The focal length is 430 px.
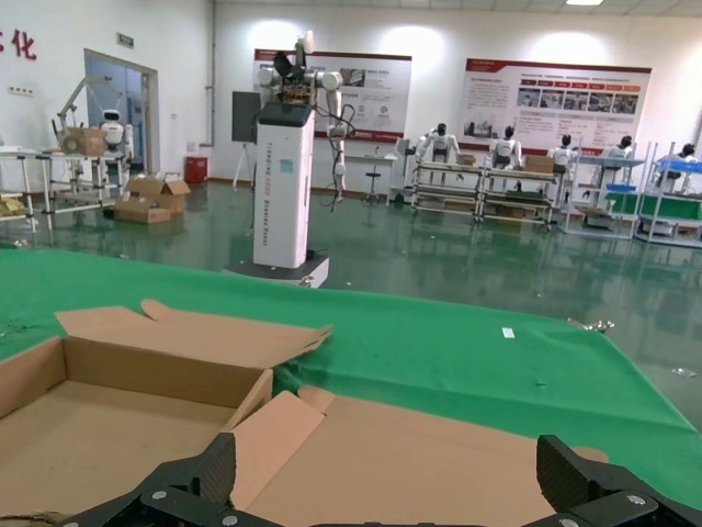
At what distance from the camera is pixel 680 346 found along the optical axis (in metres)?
2.622

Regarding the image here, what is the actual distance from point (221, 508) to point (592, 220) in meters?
6.433

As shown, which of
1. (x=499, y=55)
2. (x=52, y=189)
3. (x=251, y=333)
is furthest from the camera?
(x=499, y=55)

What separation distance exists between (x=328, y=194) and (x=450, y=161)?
5.841 ft

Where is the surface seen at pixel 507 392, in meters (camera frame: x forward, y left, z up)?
(0.526, -0.189, -0.155)

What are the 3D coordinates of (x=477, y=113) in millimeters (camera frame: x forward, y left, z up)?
(6132, -1780, 2181)

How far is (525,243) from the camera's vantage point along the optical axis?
4.829m

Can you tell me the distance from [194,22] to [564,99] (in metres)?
5.474

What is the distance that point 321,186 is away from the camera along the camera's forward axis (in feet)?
20.686

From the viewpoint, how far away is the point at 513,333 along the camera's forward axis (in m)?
0.693

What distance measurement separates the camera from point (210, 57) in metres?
6.724

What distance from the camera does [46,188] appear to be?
170.39 inches

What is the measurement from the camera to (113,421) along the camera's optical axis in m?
0.427

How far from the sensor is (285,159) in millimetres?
2474

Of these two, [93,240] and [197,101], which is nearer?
[93,240]

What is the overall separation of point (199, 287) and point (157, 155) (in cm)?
620.4

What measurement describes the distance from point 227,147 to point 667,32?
20.819 feet

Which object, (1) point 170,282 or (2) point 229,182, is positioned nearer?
(1) point 170,282

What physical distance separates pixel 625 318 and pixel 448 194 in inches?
127.85

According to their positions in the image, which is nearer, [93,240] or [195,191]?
[93,240]

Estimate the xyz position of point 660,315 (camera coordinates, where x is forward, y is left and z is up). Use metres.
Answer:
(3.055, -2.210, -0.357)

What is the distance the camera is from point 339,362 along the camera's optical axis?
572 mm

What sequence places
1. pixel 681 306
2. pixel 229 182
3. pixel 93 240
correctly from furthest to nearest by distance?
pixel 229 182
pixel 93 240
pixel 681 306
